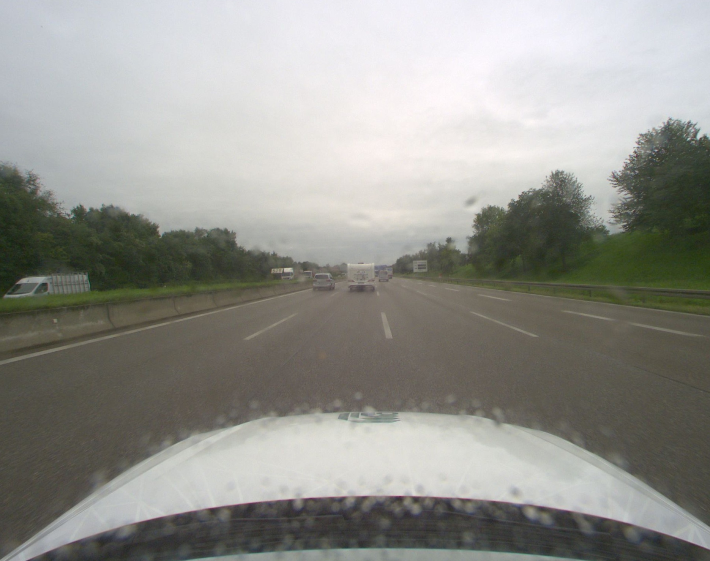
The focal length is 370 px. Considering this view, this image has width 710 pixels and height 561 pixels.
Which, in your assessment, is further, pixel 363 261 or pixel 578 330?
pixel 363 261

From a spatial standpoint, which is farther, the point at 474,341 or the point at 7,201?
the point at 7,201

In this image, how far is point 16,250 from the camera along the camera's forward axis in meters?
39.9

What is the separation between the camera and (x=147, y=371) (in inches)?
238

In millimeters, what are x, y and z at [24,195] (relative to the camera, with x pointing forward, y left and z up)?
(47080, 41448, 10514)

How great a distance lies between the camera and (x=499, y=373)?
5515 millimetres

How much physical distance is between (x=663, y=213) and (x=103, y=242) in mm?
68236

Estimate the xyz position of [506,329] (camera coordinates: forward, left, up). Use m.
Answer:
(9.76, -4.05, -1.29)

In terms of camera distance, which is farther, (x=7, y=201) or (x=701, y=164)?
(x=7, y=201)

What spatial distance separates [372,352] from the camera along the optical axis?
7124 millimetres

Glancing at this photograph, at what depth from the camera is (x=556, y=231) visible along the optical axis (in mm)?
43697

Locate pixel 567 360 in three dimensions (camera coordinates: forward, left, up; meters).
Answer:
(6.24, -3.65, -1.34)

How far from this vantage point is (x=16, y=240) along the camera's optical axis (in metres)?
39.3

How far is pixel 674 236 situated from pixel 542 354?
37.6m

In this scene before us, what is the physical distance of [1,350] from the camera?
297 inches

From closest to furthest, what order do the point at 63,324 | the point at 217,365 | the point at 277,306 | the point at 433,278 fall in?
1. the point at 217,365
2. the point at 63,324
3. the point at 277,306
4. the point at 433,278

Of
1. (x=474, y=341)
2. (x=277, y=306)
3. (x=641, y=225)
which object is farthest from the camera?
(x=641, y=225)

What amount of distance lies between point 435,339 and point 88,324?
903 cm

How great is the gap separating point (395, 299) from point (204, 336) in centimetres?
1404

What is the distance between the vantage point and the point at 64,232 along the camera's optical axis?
155 feet

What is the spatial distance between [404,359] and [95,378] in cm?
484

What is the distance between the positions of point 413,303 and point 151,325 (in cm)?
1172

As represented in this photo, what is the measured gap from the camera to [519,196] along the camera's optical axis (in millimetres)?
54599
